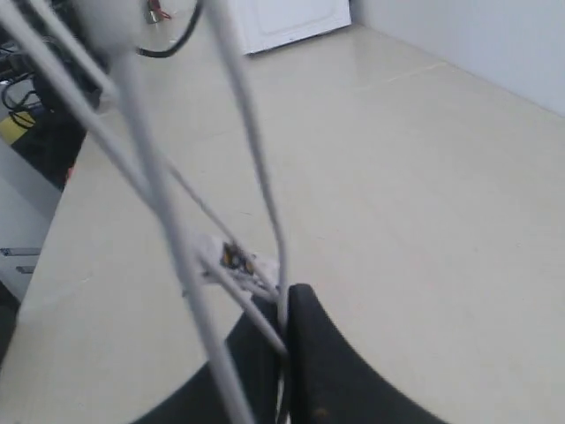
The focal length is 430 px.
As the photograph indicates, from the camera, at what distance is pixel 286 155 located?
26.21 inches

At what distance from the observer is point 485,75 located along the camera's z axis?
2.365 feet

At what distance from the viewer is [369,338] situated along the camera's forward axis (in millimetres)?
371

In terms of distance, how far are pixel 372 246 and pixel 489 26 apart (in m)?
0.437

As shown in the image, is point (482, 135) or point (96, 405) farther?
point (482, 135)

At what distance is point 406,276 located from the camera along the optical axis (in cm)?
41.8

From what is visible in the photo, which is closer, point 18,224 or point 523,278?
point 523,278

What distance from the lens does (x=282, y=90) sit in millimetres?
887

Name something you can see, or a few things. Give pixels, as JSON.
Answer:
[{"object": "cable", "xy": [159, 195]}]

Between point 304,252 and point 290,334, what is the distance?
380 mm

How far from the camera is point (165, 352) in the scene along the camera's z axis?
412 mm

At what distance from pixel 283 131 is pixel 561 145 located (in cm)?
39.4

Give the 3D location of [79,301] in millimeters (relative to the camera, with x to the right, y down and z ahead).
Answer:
(-229, 121, 499)

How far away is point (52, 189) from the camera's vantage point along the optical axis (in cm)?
155.5

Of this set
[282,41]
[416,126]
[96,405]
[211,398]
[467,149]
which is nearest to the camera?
[211,398]

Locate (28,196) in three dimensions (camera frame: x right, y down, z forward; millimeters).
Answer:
(-872, 5, 1518)

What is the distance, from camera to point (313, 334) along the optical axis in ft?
0.292

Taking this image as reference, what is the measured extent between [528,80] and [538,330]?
420 millimetres
